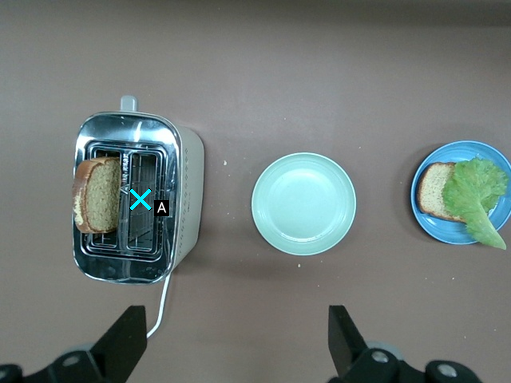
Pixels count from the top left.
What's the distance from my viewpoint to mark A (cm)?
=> 46.1 cm
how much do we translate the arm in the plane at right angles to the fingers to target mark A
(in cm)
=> left by 16.6 cm / up by 2.9 cm
